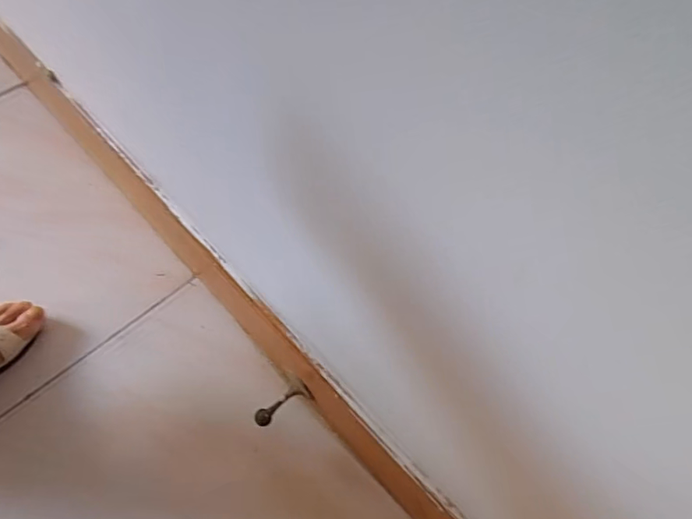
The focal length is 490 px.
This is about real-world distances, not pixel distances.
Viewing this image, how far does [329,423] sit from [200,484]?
16.6 centimetres

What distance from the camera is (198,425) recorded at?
0.607 m

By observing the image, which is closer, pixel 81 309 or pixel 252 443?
pixel 252 443

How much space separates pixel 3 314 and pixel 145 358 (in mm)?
181

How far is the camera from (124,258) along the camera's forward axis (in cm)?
71.0

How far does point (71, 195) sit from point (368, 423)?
582 millimetres

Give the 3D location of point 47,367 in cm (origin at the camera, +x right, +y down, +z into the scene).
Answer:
(-38.0, 13.7, 62.7)

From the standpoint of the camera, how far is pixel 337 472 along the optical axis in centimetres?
58.7

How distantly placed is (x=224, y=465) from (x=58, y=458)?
200 millimetres

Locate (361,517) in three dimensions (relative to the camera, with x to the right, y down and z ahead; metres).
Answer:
(0.018, 0.295, 0.565)

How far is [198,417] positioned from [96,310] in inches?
8.13

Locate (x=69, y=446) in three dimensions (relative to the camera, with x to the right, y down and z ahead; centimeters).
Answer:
(-33.4, 22.6, 59.6)

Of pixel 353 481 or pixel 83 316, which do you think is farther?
pixel 83 316

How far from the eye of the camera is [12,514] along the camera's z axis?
0.562m

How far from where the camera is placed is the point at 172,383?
628mm

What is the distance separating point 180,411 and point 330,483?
0.672 feet

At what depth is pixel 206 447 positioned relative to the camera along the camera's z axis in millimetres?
599

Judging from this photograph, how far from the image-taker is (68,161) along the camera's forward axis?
78.8 cm

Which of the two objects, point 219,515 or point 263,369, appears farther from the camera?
point 263,369

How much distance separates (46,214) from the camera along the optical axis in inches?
28.88

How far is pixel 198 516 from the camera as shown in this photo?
22.37 inches
